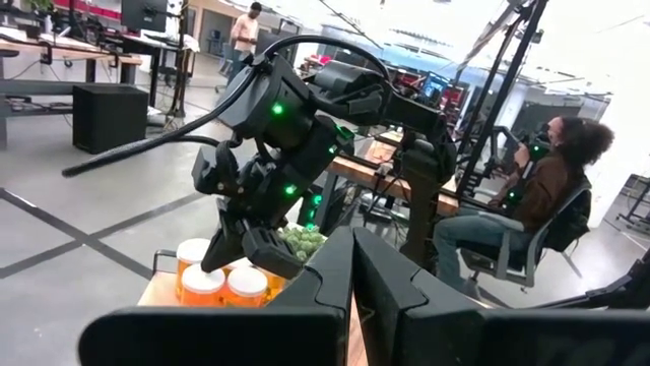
Q1. Would you say the table at (160, 291) is behind the spot at pixel (56, 162), depth-wise, from the camera's view?
A1. No.

Q2. Which object, the spot at pixel (248, 300) or the spot at pixel (418, 46), has more distance to the camera?
A2. spot at pixel (418, 46)

Q3. What's the distance to the spot at pixel (268, 83) from the camera position? Use mm. Digits only.
A3. 275

Q4. What depth does the camera see the spot at pixel (160, 284) at? Use mm. Digits only.
A4. 424

